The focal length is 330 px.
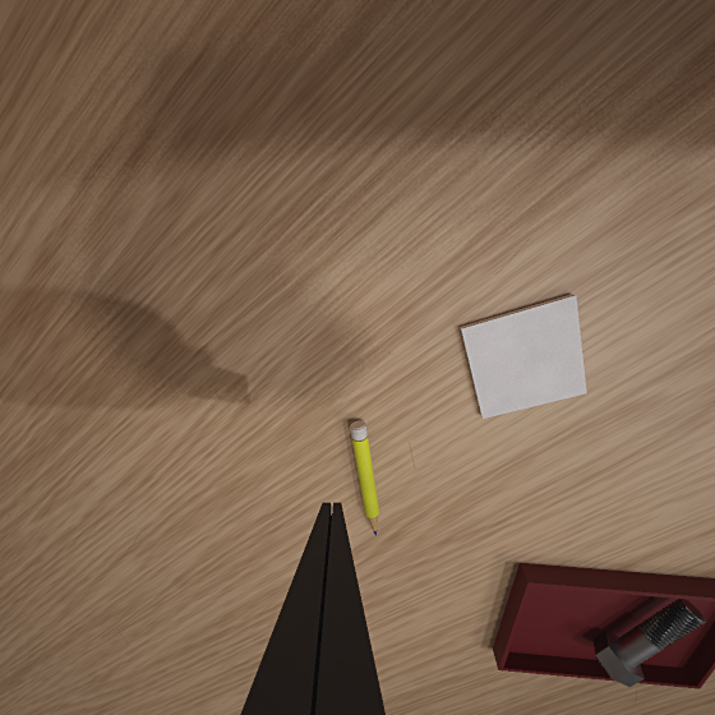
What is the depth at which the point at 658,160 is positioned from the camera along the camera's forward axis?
0.470ft

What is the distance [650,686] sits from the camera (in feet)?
0.913

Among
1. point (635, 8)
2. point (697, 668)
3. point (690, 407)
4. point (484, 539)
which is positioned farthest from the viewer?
point (697, 668)

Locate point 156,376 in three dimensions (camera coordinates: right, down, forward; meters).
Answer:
(-0.118, 0.011, 0.196)

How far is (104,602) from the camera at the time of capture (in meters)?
0.277

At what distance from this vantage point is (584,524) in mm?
219

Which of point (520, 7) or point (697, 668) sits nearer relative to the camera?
point (520, 7)

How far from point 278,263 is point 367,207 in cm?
5.1

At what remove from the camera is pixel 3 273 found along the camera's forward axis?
0.178 meters

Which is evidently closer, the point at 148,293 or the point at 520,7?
the point at 520,7

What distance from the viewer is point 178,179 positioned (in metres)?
0.157

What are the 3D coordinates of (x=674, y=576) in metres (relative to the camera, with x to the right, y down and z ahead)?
(0.219, 0.151, 0.230)

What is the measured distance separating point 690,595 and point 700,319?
18.8 cm

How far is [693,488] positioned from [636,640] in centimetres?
12.1

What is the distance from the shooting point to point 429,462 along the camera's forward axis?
208mm

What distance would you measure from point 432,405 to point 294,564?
165 millimetres

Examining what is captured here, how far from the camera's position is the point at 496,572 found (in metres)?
0.240

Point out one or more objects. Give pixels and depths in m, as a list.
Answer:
- tile (526, 356): 0.175 m
- bolt (645, 641): 0.228 m
- tray (586, 616): 0.247 m
- pen (365, 473): 0.202 m
